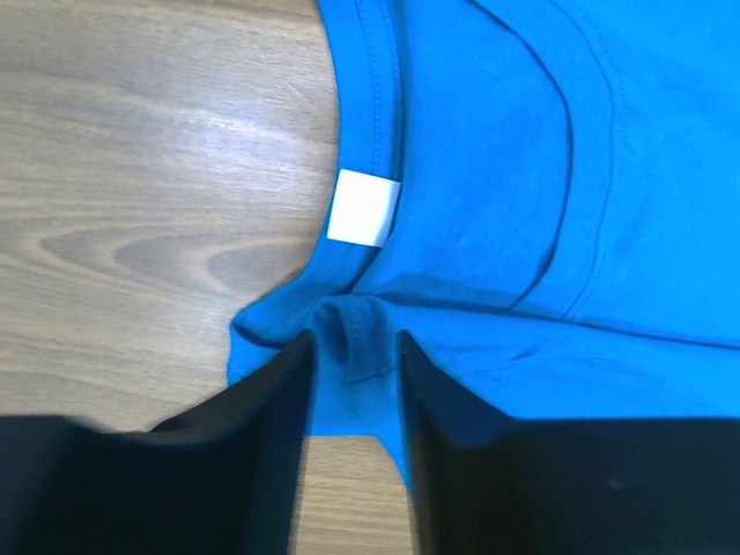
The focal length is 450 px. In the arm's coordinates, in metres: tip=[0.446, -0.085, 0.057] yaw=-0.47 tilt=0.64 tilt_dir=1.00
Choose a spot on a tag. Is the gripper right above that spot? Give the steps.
Tag: pixel (363, 207)
Spot straight below the gripper: (351, 319)
Error right in the picture: about 0.005 m
Error up in the picture: about 0.041 m
Picture right, in the arm's axes = (cos(yaw), sin(yaw)) = (cos(-0.47), sin(-0.47)) = (0.892, -0.453)
Picture up, in the arm's axes = (-sin(yaw), cos(yaw)) = (0.453, 0.892)
Move = error right * picture right + error up * picture up = 0.005 * (0.892, -0.453) + 0.041 * (0.453, 0.892) = (0.023, 0.034) m
Goal = tip + move = (0.446, -0.085) + (0.023, 0.034) = (0.469, -0.051) m
Length of the move = sqrt(0.023^2 + 0.034^2) = 0.041 m
Lined up (within 0.02 m)? 0.041 >= 0.02, so no
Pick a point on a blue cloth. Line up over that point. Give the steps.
Blue cloth: pixel (556, 135)
Spot straight below the gripper: (351, 319)
Error right in the picture: about 0.077 m
Error up in the picture: about 0.066 m
Picture right, in the arm's axes = (cos(yaw), sin(yaw)) = (cos(-0.47), sin(-0.47)) = (0.892, -0.453)
Picture up, in the arm's axes = (-sin(yaw), cos(yaw)) = (0.453, 0.892)
Move = error right * picture right + error up * picture up = 0.077 * (0.892, -0.453) + 0.066 * (0.453, 0.892) = (0.099, 0.024) m
Goal = tip + move = (0.446, -0.085) + (0.099, 0.024) = (0.545, -0.061) m
Length of the move = sqrt(0.099^2 + 0.024^2) = 0.102 m
Lined up before moving (within 0.02 m)? 0.102 >= 0.02, so no
